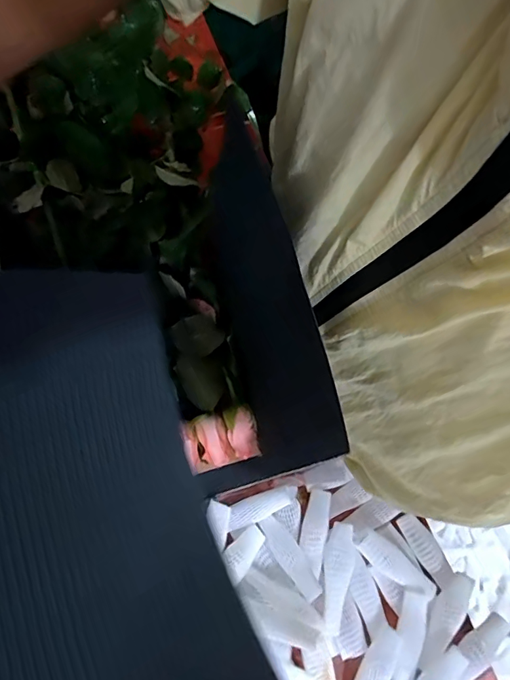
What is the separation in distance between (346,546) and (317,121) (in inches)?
13.77

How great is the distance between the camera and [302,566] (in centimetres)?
40.0

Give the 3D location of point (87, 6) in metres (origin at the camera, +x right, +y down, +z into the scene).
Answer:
(-0.086, -0.172, 0.226)

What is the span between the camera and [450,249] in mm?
196

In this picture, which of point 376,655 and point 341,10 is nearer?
point 341,10

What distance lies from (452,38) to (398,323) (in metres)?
0.123

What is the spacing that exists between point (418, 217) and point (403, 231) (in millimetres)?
14

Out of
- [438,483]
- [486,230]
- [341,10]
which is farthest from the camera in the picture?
[438,483]

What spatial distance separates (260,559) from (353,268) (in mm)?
289

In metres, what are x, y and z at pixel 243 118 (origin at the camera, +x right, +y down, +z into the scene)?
(-0.016, -0.308, 0.610)

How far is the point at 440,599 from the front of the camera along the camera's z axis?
0.401 m

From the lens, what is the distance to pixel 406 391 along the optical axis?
25.8cm

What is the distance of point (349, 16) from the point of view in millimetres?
188

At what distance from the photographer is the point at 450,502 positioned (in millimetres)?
255

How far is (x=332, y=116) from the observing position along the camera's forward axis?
0.231m

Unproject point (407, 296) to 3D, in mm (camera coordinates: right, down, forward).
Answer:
(79, -23, 227)

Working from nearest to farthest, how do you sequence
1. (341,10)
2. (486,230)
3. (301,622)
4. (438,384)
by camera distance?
(486,230) < (341,10) < (438,384) < (301,622)

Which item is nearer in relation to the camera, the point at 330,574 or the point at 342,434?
the point at 342,434

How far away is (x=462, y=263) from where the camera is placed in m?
0.188

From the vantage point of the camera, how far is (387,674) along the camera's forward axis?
0.376m

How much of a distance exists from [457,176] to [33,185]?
44.3 centimetres

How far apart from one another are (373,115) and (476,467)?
0.177 metres
